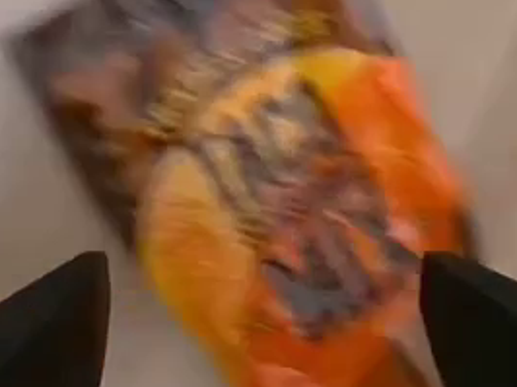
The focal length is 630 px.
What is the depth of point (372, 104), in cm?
14.6
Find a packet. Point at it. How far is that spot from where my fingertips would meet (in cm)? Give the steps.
Where the fingertips would meet: at (261, 289), depth ≈ 11.0 cm
Packet: at (222, 84), depth ≈ 14.1 cm
Ahead = object depth - fingertip depth = 14.1 - 11.0 = 3.1 cm
Right of the fingertips ≈ -0.6 cm
Down from the fingertips ≈ -4.0 cm
Distance = √(ahead² + right² + down²) = √(3.1² + (-0.6)² + (-4.0)²) = 5.1 cm
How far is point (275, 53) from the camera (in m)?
0.143
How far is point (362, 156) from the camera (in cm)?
14.2
